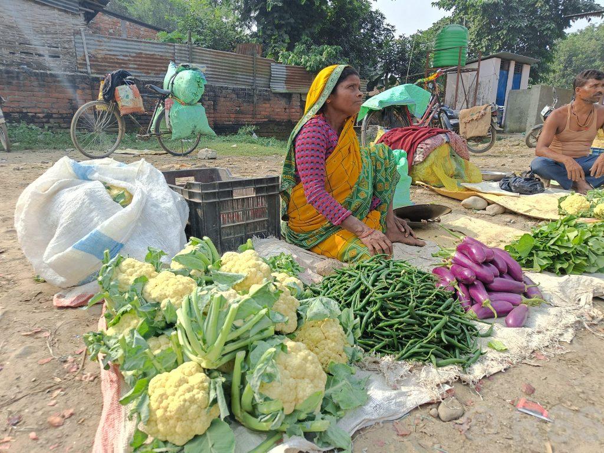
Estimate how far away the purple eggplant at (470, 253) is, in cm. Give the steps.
Opposite edges: (458, 244), (485, 261)
Physical size ≈ 19.5 cm
Apparent size = √((485 - 458)² + (261 - 244)²) = 32 px
Focal length ≈ 380 px
Distance = focal length · physical size / apparent size = 380 · 19.5 / 32 = 231.6 cm
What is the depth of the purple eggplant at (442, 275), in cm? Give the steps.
Opposite edges: (437, 266), (454, 285)
Physical size ≈ 16.1 cm
Apparent size = √((454 - 437)² + (285 - 266)²) = 25 px
Distance = focal length · physical size / apparent size = 380 · 16.1 / 25 = 244.7 cm
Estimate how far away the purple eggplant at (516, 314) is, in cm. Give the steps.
Opposite edges: (520, 304), (520, 327)
Physical size ≈ 13.2 cm
Apparent size = 327 - 304 = 23 px
Distance = focal length · physical size / apparent size = 380 · 13.2 / 23 = 218.1 cm
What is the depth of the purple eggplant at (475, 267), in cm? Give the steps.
Opposite edges: (453, 256), (493, 280)
Physical size ≈ 28.7 cm
Apparent size = √((493 - 453)² + (280 - 256)²) = 47 px
Distance = focal length · physical size / apparent size = 380 · 28.7 / 47 = 232.0 cm
